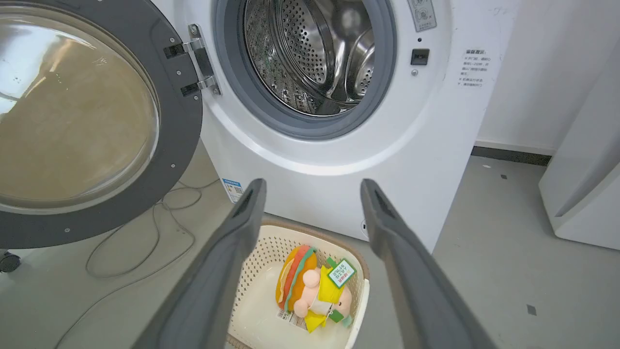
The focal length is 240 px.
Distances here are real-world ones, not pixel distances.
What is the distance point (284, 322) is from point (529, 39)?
0.953m

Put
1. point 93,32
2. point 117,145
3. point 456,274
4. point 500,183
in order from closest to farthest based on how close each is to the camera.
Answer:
point 93,32
point 117,145
point 456,274
point 500,183

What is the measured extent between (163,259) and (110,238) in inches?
10.21

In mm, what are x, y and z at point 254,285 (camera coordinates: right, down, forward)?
(-133, 283, 587)

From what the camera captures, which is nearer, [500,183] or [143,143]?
[143,143]

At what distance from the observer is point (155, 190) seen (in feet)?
1.670

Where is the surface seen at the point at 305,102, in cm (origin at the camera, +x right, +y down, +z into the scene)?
(-0.8, -22.9, 79.7)

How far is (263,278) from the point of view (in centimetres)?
60.3

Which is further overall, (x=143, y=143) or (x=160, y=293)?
(x=160, y=293)

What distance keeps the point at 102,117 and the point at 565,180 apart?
1027 millimetres

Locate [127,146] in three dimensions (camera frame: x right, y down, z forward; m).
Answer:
(-0.343, -0.046, 0.446)

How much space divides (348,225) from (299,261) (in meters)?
0.171

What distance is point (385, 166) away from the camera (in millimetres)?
448

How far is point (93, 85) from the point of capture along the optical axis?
38.1cm

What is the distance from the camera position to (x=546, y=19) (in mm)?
576

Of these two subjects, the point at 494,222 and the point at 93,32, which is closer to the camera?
the point at 93,32

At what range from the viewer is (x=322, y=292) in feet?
1.546

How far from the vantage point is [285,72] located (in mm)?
781

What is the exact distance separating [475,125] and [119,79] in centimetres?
57.6

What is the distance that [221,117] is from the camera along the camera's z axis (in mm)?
564

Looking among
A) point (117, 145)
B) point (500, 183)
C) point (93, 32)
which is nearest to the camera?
point (93, 32)

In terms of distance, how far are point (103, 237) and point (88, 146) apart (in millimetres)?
565

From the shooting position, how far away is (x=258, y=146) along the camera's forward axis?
0.581 meters
